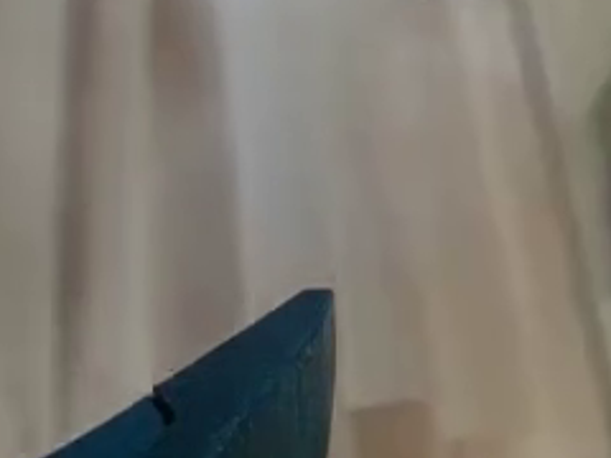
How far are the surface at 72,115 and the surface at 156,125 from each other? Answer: It's about 4.4 centimeters.
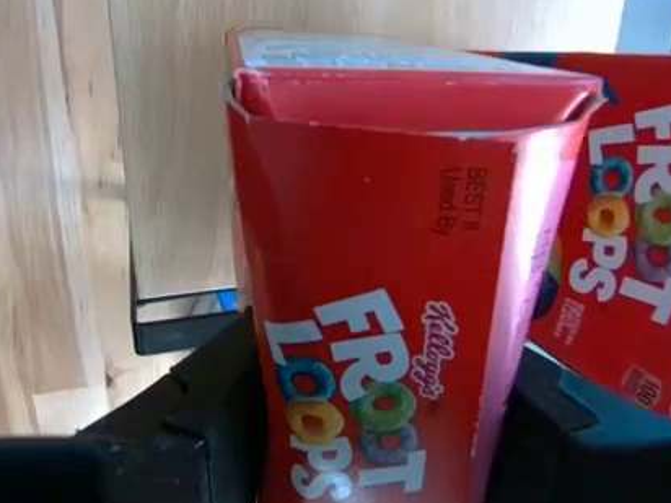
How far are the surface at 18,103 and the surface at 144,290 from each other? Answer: It's about 16.5 centimeters.
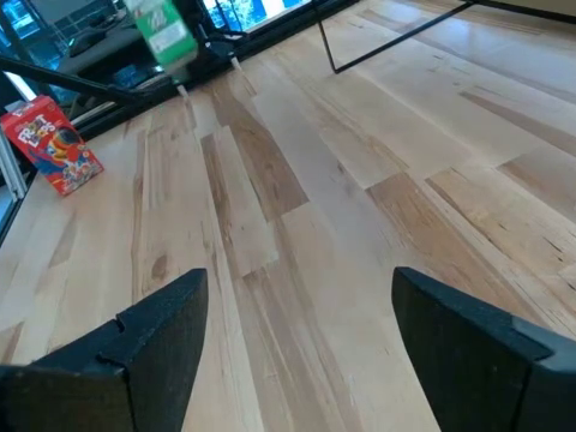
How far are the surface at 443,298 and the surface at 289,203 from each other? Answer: It's about 28.2 centimeters.
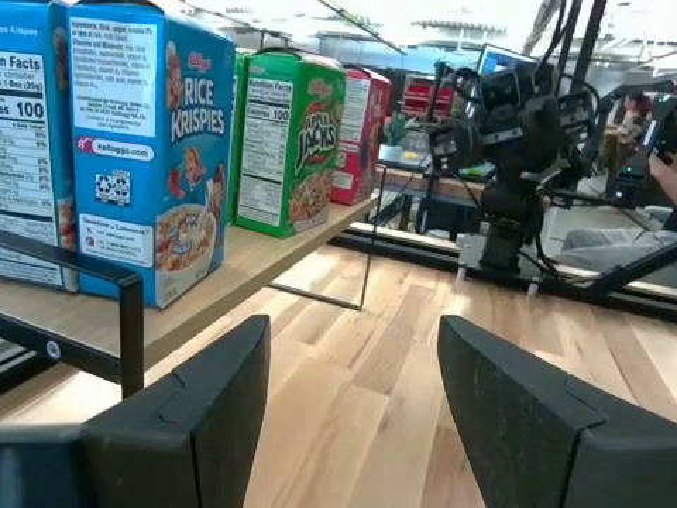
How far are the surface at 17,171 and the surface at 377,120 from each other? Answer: It's about 34.4 centimeters.
